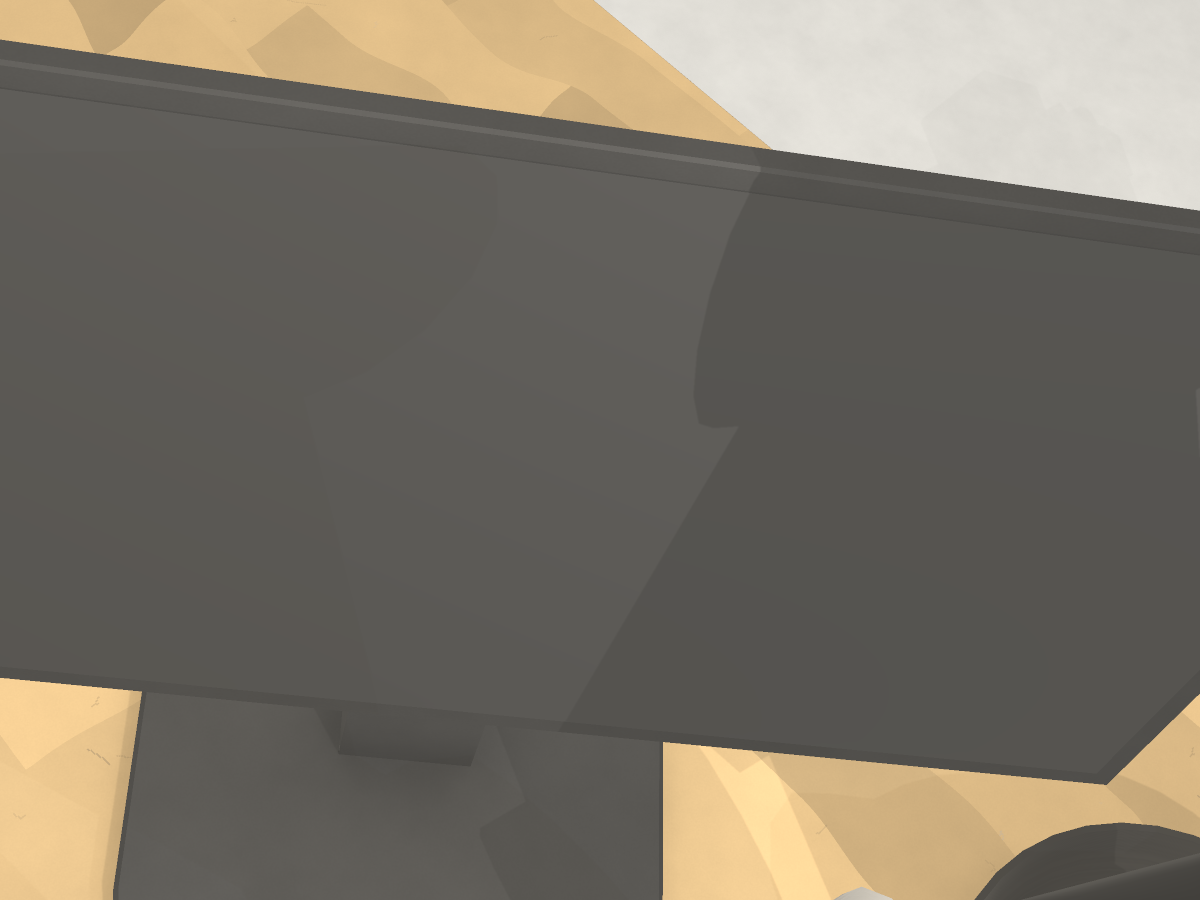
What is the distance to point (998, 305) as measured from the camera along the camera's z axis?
1.896 feet

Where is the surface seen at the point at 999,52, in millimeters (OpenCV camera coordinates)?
(434, -432, 2286)

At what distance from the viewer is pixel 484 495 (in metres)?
0.669

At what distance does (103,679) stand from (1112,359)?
0.399 meters

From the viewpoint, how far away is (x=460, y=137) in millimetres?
523

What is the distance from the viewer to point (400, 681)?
0.785 meters

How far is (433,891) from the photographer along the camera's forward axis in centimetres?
84.4

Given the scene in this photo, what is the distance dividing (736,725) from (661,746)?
92mm

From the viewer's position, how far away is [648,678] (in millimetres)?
779

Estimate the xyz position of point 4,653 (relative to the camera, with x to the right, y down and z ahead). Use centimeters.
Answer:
(-21.8, 7.5, 77.1)

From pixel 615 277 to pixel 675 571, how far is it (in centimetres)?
16.6

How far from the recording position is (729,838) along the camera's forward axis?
0.892 metres

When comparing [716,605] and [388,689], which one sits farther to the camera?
[388,689]

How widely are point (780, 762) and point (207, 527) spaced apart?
32.6 centimetres

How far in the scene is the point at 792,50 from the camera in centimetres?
222.7

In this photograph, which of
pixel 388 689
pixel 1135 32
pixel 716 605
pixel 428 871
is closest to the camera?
pixel 716 605

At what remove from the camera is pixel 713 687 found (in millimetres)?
785

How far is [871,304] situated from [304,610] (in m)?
0.258

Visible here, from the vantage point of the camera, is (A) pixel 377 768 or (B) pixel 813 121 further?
(B) pixel 813 121

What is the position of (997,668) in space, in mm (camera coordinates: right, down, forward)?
(145, 80, 768)

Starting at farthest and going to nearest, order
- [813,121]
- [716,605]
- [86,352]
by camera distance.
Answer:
[813,121] > [716,605] > [86,352]

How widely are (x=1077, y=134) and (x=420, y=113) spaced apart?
182.9 cm

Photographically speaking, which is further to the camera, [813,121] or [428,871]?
[813,121]
